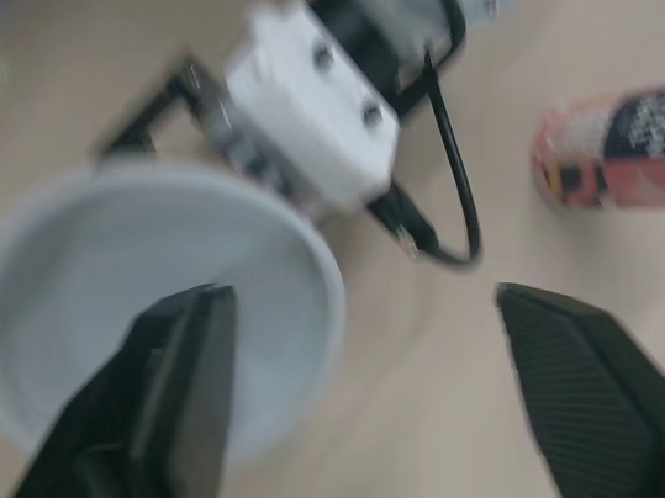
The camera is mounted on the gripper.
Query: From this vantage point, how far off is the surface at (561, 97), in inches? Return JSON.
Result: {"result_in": 12.7}
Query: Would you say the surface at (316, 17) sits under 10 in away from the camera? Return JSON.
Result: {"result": true}
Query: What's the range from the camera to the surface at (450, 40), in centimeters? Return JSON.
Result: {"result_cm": 17.4}
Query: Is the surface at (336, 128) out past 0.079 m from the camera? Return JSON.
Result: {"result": true}
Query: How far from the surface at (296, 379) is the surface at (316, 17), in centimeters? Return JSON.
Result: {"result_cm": 12.0}
